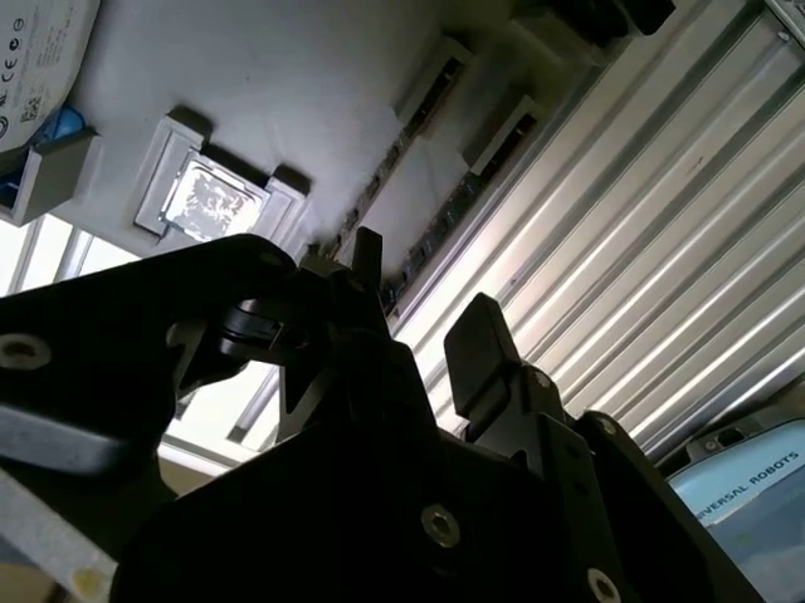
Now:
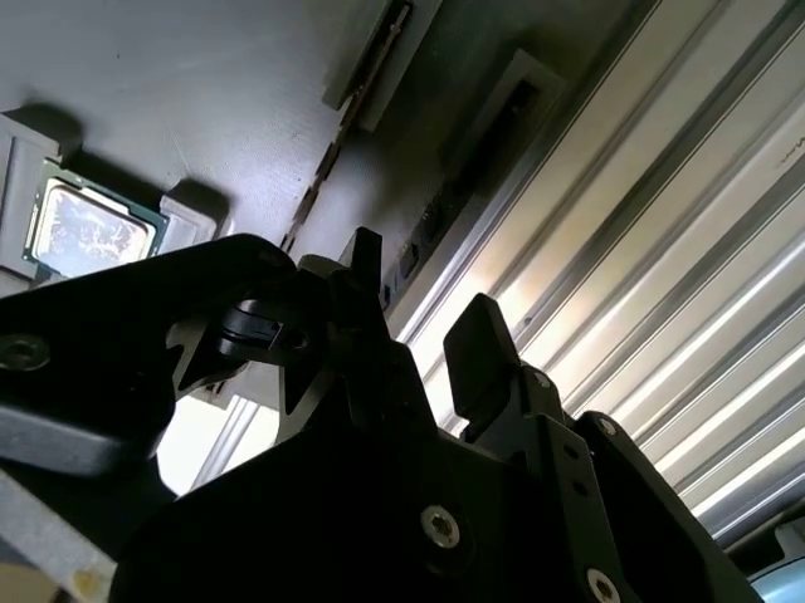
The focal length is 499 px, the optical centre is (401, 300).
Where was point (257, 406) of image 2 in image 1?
hidden
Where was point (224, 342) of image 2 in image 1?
on the gripper
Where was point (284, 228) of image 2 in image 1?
[352, 204]
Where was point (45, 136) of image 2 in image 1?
[194, 131]
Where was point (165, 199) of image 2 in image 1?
[272, 178]
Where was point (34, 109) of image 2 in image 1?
[182, 111]
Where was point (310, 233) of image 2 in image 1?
[367, 208]
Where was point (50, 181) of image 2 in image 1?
[191, 163]
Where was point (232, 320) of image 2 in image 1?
on the gripper
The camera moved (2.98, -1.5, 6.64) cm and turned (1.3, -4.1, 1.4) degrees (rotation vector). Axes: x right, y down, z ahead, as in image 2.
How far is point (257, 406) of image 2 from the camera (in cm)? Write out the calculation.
Match in image 1: hidden, so can't triangulate
Estimated depth ≈ 21.1 cm
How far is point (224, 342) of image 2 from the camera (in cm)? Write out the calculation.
Match in image 1: it moves with the camera, so can't triangulate
Estimated depth ≈ 9.5 cm
